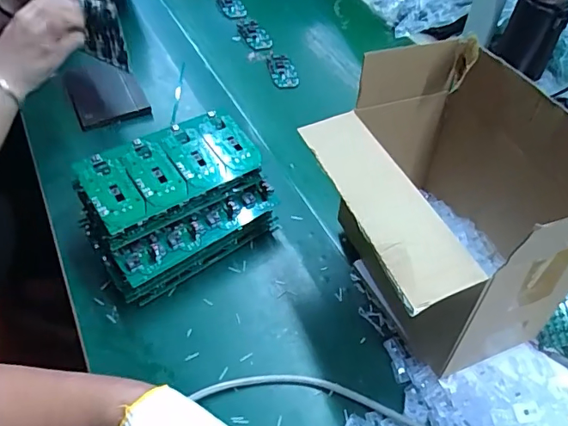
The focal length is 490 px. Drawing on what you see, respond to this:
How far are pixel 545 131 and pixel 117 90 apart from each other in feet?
1.902

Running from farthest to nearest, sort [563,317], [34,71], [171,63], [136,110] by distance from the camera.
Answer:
1. [171,63]
2. [136,110]
3. [34,71]
4. [563,317]

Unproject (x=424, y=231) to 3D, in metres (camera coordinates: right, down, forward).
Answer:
(0.110, 0.015, 0.378)

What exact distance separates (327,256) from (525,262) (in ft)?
0.838

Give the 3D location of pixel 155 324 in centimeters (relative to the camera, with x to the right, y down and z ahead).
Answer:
(-13.6, 11.7, 53.4)

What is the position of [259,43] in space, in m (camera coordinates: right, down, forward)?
(-0.045, -0.309, 0.890)

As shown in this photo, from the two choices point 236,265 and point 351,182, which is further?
point 236,265

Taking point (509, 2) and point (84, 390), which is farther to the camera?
point (509, 2)

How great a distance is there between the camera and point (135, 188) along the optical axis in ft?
1.709

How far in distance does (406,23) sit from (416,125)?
49.1cm

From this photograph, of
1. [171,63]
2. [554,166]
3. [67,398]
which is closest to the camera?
[67,398]

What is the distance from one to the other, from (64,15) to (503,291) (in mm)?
533

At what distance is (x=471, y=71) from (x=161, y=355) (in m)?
0.419

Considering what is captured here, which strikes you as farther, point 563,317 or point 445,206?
point 445,206

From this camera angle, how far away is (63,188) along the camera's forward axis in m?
0.652

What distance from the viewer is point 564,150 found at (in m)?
0.434

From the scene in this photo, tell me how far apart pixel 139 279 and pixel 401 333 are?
10.90 inches

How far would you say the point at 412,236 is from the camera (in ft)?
1.243

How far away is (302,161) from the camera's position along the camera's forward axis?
678mm

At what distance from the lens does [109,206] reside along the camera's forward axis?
1.674 feet

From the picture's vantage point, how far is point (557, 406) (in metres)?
0.438

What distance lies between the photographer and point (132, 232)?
0.511 m

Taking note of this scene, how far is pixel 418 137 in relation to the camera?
0.552 m
